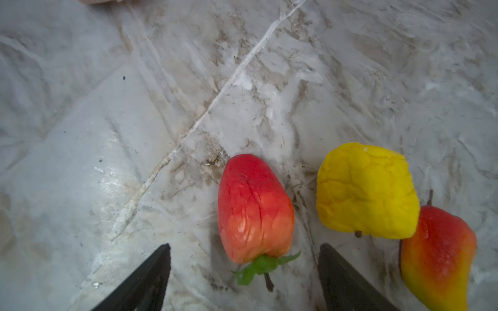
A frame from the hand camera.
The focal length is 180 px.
Based on the photo, which is closer to the gripper's fingertips: the red strawberry @ (253, 207) or the red-orange mango?
Options: the red-orange mango | the red strawberry
the red strawberry
Quick one: is the bumpy yellow fruit @ (366, 191) right or left of the gripper in the frame?
Options: right | left
right
Toward the red-orange mango, does the bumpy yellow fruit @ (366, 191) need to move up or down in the image?
Options: up | down
down
